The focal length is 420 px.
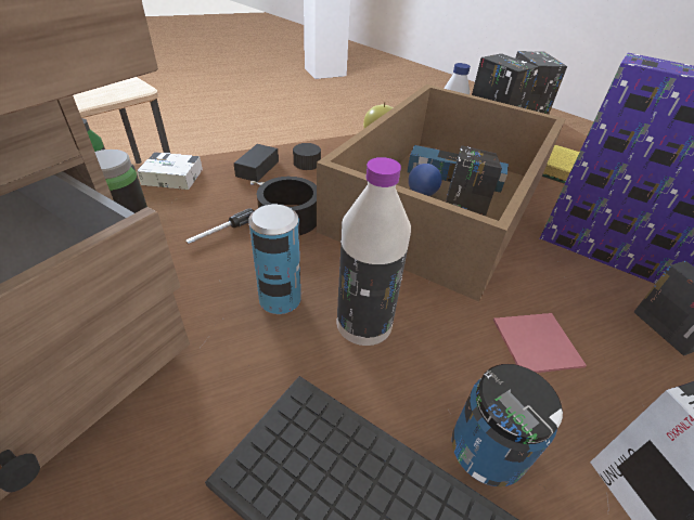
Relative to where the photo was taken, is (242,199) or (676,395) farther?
(242,199)

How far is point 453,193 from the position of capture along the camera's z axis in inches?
23.97

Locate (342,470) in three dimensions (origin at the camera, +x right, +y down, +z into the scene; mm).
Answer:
(-4, 187, 370)

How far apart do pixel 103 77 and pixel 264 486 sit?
1.076 feet

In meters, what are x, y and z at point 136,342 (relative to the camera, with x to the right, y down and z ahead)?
(-0.199, 0.078, 0.395)

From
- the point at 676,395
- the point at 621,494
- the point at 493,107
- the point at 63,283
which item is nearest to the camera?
the point at 63,283

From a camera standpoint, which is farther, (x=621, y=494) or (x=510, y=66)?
(x=510, y=66)

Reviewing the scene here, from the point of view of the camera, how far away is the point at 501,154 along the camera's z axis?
0.802 m

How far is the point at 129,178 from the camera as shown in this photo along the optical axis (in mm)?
573

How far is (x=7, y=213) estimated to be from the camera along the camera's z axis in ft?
1.492

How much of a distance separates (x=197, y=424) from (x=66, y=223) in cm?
25.5

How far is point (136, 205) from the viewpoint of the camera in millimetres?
598

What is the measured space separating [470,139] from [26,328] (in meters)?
0.758

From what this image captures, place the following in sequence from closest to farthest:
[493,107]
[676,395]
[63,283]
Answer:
[63,283] < [676,395] < [493,107]

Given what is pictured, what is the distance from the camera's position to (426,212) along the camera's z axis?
518 millimetres

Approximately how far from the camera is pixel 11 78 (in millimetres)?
181

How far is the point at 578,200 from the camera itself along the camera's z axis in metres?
0.597

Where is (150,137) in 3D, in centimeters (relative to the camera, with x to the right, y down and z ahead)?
(-106.6, -66.7, 226.6)

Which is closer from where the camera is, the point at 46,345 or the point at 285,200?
the point at 46,345

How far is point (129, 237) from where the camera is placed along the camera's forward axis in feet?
1.051

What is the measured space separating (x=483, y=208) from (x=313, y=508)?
17.45 inches

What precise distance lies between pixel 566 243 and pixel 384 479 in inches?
18.25

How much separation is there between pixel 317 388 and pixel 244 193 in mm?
402
